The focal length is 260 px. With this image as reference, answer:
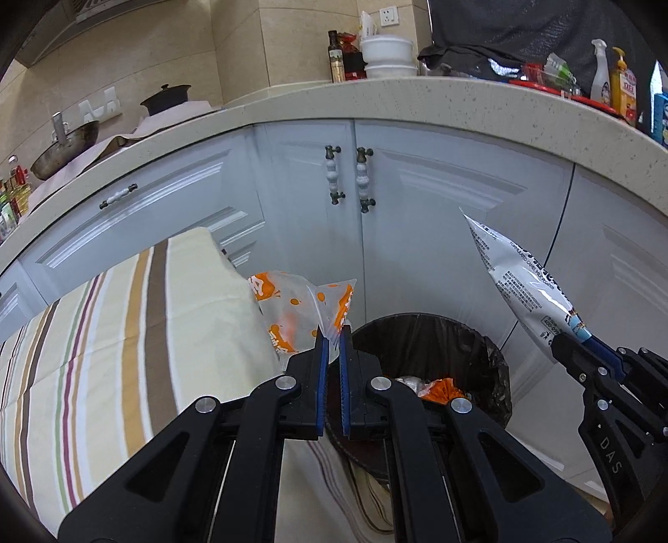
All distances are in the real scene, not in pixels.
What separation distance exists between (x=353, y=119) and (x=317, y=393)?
418mm

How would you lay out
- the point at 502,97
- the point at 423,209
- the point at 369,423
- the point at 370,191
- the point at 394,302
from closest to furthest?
1. the point at 369,423
2. the point at 502,97
3. the point at 423,209
4. the point at 370,191
5. the point at 394,302

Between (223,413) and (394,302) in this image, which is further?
(394,302)

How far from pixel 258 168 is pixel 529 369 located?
32.64 inches

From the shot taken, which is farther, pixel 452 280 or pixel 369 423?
pixel 452 280

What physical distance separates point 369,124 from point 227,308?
0.34m

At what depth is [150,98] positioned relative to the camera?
0.55 meters

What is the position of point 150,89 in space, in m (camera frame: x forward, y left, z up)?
(0.684, 0.804, 0.784)

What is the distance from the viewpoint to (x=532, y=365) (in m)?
0.32

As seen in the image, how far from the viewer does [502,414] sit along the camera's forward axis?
25.0cm

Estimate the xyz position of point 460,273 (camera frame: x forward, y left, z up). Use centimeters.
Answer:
(37.5, -19.8, -0.6)

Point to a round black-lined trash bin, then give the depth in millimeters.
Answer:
[493, 359], 312 millimeters

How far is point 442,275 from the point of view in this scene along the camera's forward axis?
15.98 inches

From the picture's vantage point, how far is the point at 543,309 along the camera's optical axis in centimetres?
11.6

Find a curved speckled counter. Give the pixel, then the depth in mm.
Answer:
[439, 100], 231 mm

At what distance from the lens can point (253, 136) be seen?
644mm

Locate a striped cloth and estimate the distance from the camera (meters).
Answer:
(125, 318), 0.221 meters

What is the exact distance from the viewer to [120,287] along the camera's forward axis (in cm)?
27.2

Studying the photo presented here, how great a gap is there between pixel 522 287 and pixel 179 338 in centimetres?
27.0

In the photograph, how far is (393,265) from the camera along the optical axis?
1.618 feet
